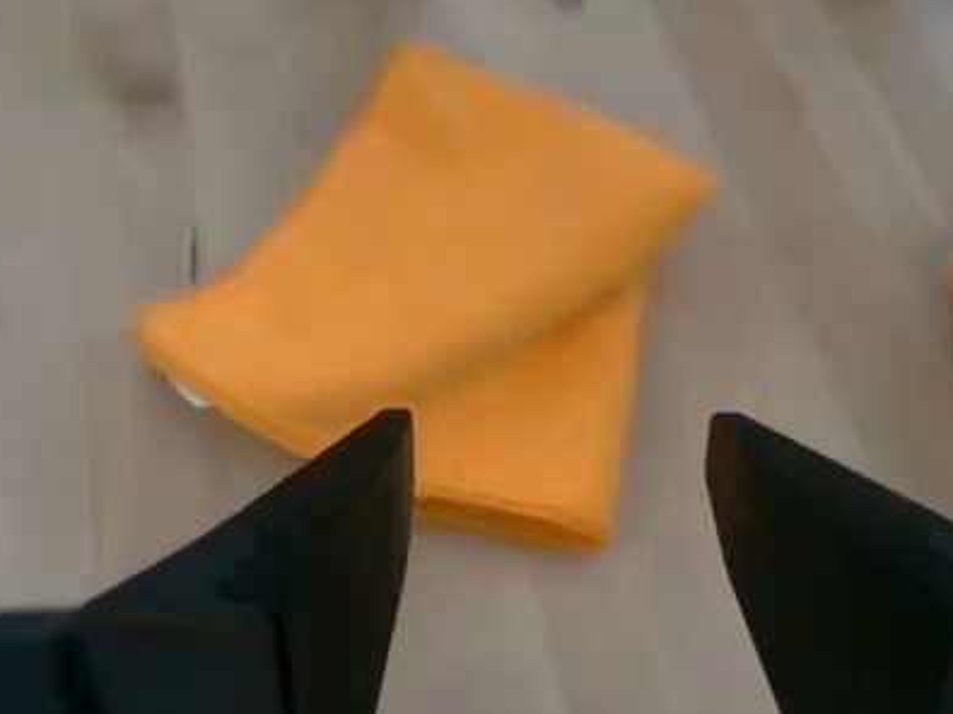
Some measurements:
The approach depth from the fingertips to the orange cloth seen at 433,293 is about 18.3cm.
The side-to-side move that centers the gripper on the orange cloth seen at 433,293 is 3.9cm left.
